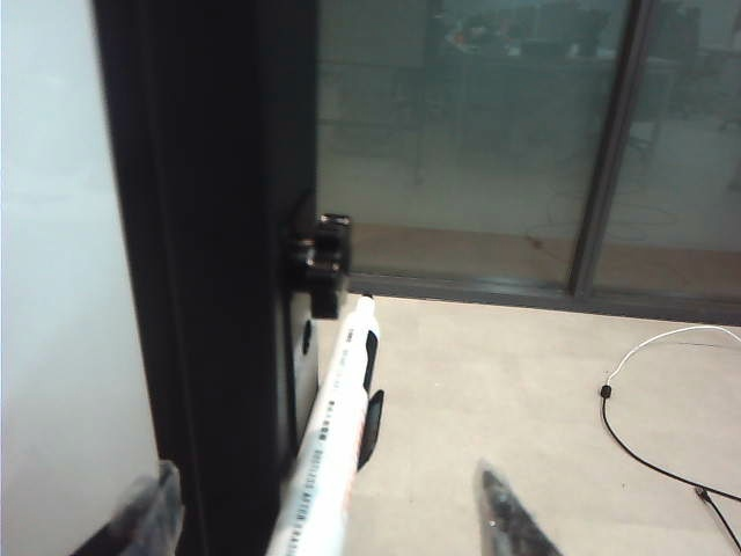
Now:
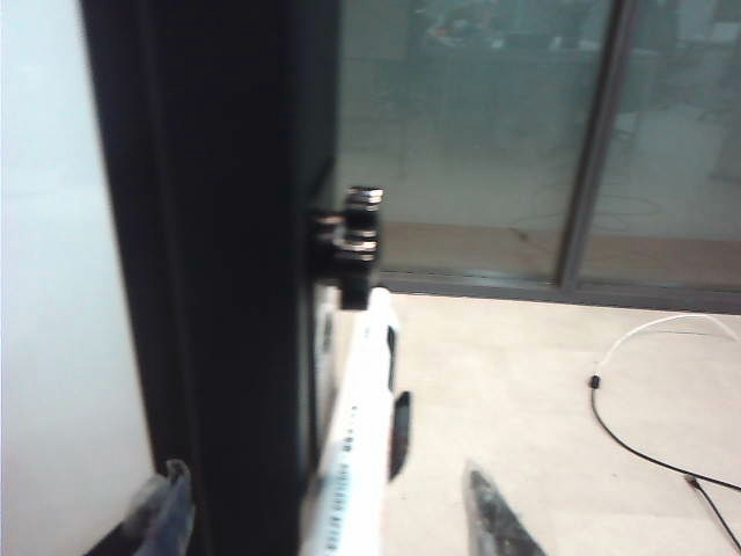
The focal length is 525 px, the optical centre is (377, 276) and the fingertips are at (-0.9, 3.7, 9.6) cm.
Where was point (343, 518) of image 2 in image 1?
[313, 495]
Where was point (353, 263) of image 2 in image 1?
[323, 280]
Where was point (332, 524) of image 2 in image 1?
[304, 499]
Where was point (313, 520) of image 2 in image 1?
[288, 496]
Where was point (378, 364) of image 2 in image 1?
[357, 365]
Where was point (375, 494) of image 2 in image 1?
[344, 476]
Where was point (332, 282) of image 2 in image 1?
[307, 294]
